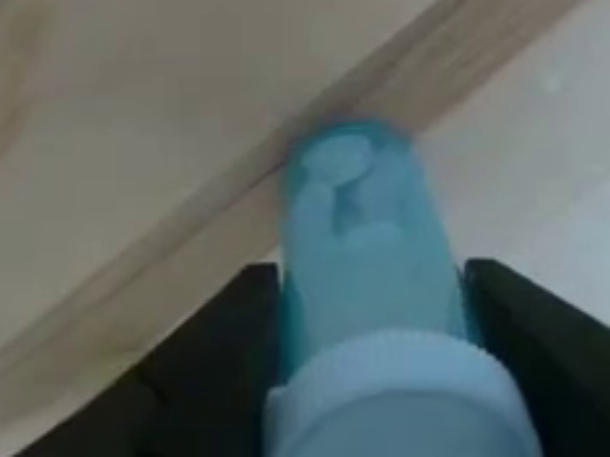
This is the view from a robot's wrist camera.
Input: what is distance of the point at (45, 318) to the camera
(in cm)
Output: About 14.5 cm.
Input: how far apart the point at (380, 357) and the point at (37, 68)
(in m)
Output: Looks like 0.076 m.
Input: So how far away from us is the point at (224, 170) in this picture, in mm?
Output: I'd say 135 mm.
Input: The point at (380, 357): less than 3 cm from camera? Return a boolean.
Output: false
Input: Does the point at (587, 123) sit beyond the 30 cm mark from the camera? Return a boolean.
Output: false
